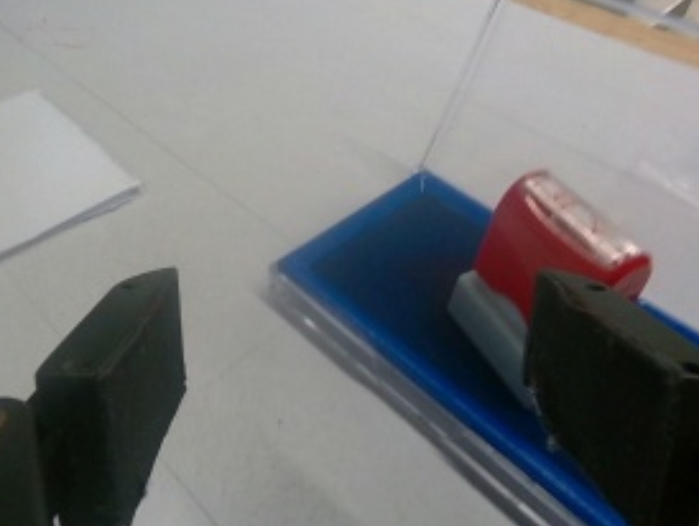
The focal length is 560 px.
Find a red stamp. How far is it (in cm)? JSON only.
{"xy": [552, 251], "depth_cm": 14.6}
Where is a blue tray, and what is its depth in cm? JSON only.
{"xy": [378, 259], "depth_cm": 20.2}
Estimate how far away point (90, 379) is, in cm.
6.7
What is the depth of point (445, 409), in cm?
16.4
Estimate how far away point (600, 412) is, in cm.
8.0
